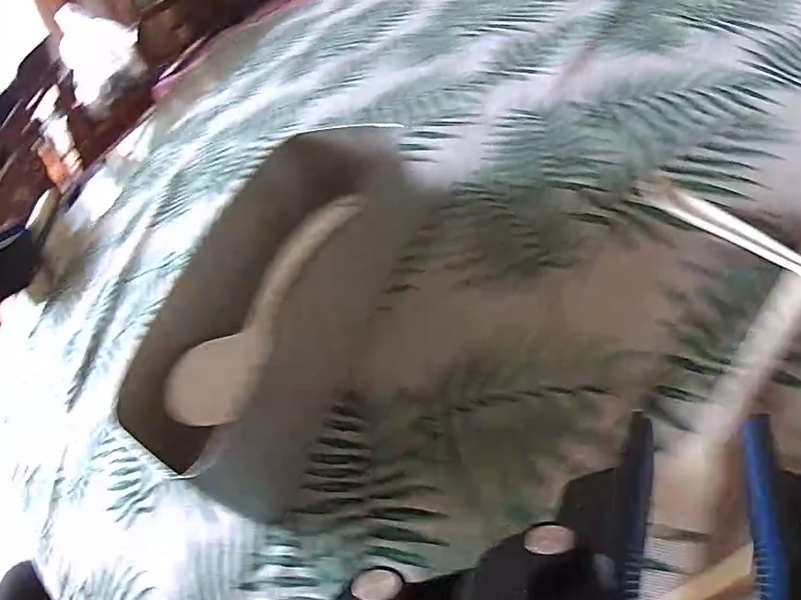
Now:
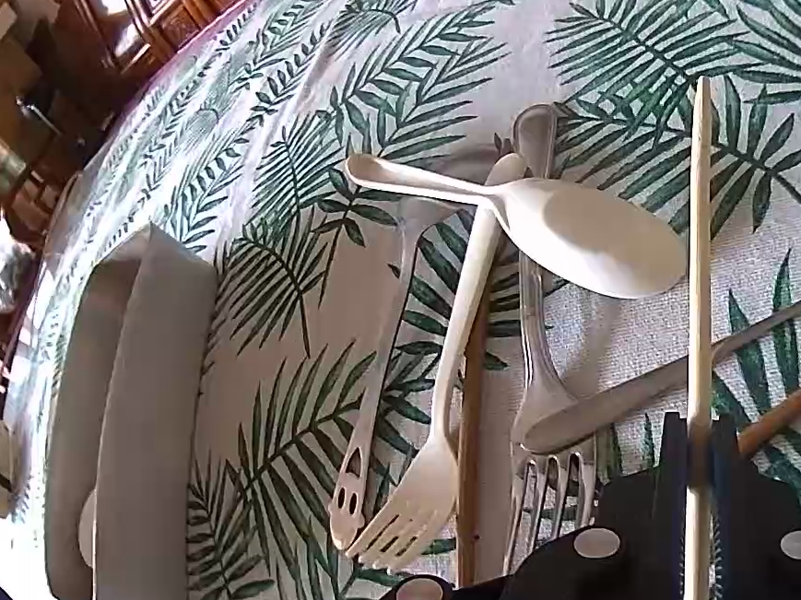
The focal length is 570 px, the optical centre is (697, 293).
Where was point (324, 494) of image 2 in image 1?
[544, 456]
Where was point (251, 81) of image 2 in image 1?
[486, 35]
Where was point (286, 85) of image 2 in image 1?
[534, 58]
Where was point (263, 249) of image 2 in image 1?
[502, 206]
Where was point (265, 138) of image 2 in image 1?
[509, 101]
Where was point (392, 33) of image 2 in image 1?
[667, 64]
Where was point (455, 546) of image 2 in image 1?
[696, 540]
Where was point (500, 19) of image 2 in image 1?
[783, 103]
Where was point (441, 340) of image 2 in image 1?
[710, 364]
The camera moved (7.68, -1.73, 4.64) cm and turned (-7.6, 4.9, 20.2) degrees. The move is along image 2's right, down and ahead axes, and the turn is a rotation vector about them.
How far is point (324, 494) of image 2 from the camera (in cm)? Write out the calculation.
Match in image 1: (544, 456)
Lens distortion: too large to triangulate
Depth by eye ≈ 16.2 cm
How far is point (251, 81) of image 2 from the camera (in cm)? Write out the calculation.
Match in image 1: (486, 35)
Lens distortion: too large to triangulate
Depth by eye ≈ 34.2 cm
